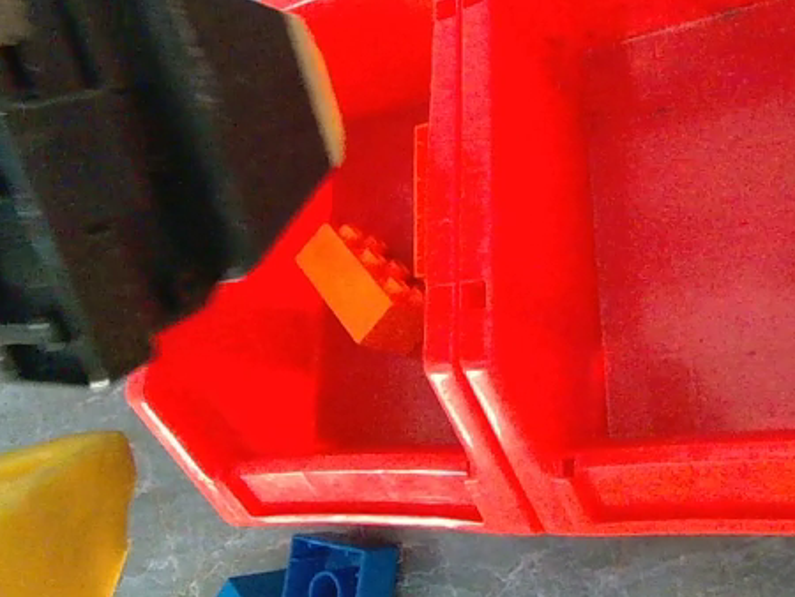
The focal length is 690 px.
**Question:** Compared with the orange lego at (359, 288), does the blue lego at (324, 592) have more room between it and the photo's top edge?
**Answer:** yes

**Question:** If y coordinates were measured upward from the bottom edge of the photo, which of the blue lego at (324, 592) or the orange lego at (359, 288) would have the larger y?
**Answer:** the orange lego

